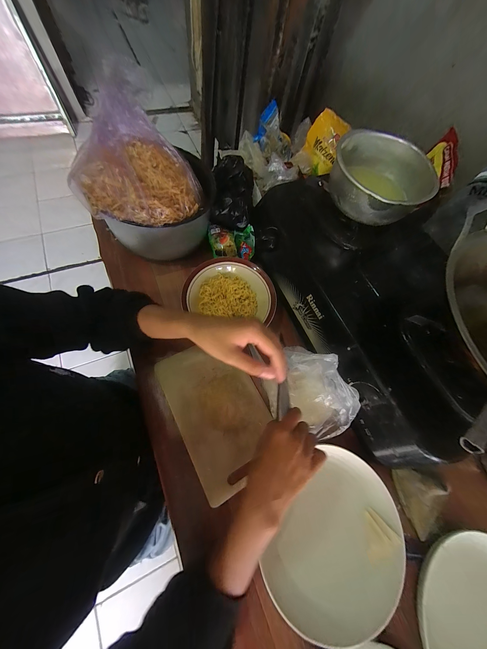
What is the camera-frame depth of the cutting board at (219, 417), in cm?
37.7
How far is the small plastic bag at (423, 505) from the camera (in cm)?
35.2
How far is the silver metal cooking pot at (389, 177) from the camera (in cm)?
43.1
